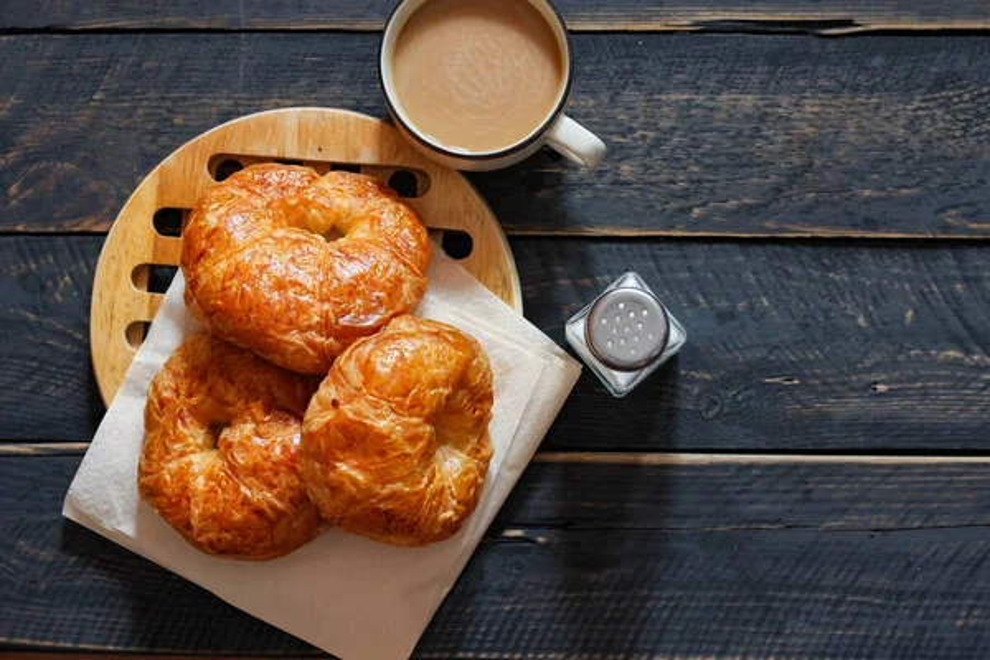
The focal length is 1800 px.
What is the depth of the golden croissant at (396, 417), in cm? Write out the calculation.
Endpoints: (405, 315), (405, 547)
Physical size: about 10.5 cm
Apparent size = 547 - 315 = 232 px
Depth = focal length * physical size / apparent size = 1800 * 10.5 / 232 = 81.5 cm
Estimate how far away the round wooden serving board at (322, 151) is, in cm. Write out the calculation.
Endpoints: (88, 332), (507, 237)
Physical size: about 21.1 cm
Apparent size = sqrt((507 - 88)^2 + (332 - 237)^2) = 430 px
Depth = focal length * physical size / apparent size = 1800 * 21.1 / 430 = 88.3 cm
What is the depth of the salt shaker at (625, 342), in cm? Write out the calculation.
Endpoints: (587, 366), (663, 302)
Physical size: about 4.8 cm
Apparent size = sqrt((663 - 587)^2 + (366 - 302)^2) = 99 px
Depth = focal length * physical size / apparent size = 1800 * 4.8 / 99 = 87.3 cm
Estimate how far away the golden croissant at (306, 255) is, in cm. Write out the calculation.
Endpoints: (181, 268), (428, 268)
Physical size: about 11.5 cm
Apparent size = 428 - 181 = 247 px
Depth = focal length * physical size / apparent size = 1800 * 11.5 / 247 = 83.8 cm
